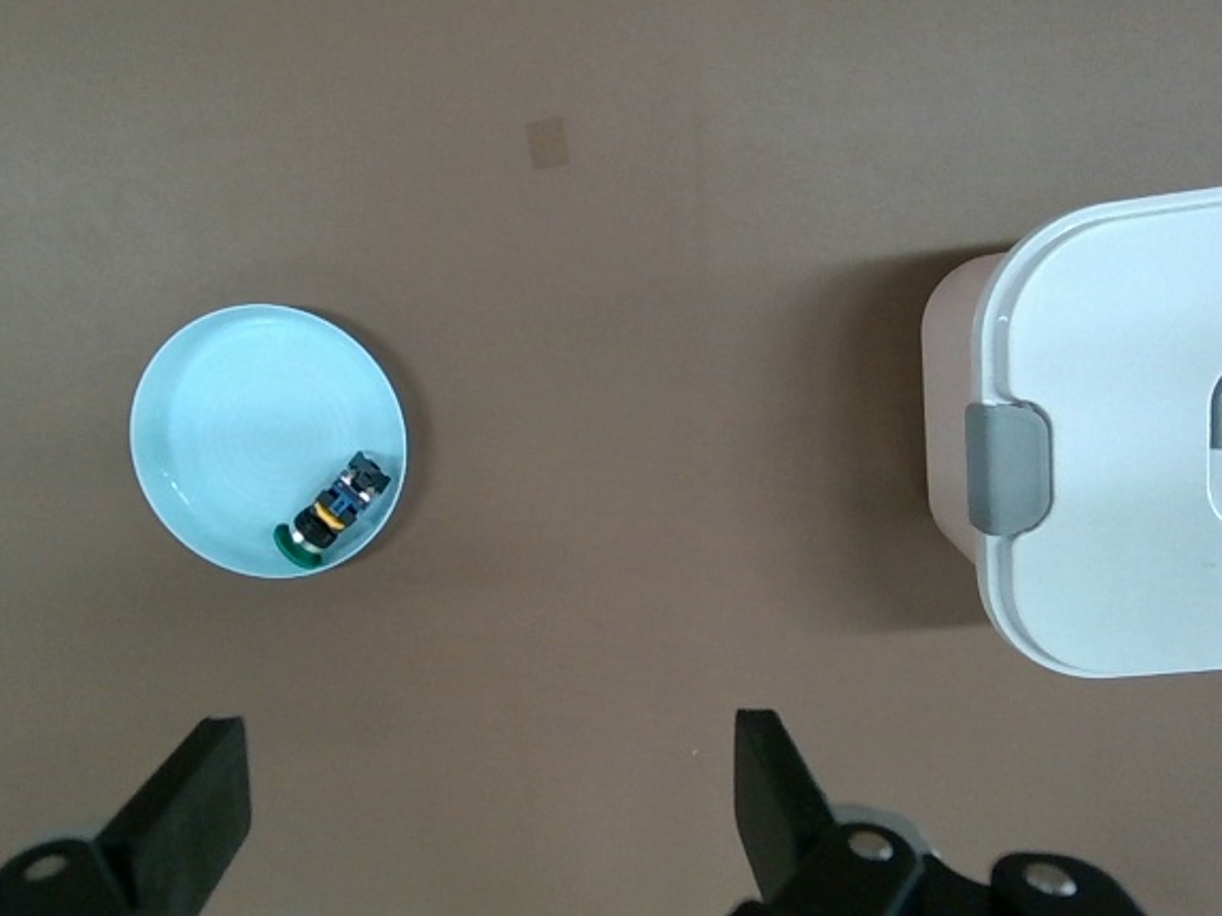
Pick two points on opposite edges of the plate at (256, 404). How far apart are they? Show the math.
Physical span ≈ 18.4 cm
Edges: (168, 341), (368, 540)
Span in pixels = √((368 − 168)² + (540 − 341)²) = 282 px
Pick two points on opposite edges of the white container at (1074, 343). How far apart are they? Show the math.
Physical span ≈ 22.4 cm
Edges: (1072, 215), (1072, 672)
Span in pixels = 672 − 215 = 457 px
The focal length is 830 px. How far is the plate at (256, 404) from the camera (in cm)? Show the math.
Distance from the camera = focal length × physical span / span in pixels = 830 × 18.4 / 282 = 54.2 cm
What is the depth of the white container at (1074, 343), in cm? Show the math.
Distance from the camera = focal length × physical span / span in pixels = 830 × 22.4 / 457 = 40.7 cm
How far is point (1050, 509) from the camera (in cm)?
39.6
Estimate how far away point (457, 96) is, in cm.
51.6
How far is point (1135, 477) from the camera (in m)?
0.39
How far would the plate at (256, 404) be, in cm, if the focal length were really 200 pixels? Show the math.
Distance from the camera = focal length × physical span / span in pixels = 200 × 18.4 / 282 = 13.0 cm
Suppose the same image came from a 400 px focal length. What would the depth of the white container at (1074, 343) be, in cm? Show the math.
Distance from the camera = focal length × physical span / span in pixels = 400 × 22.4 / 457 = 19.6 cm
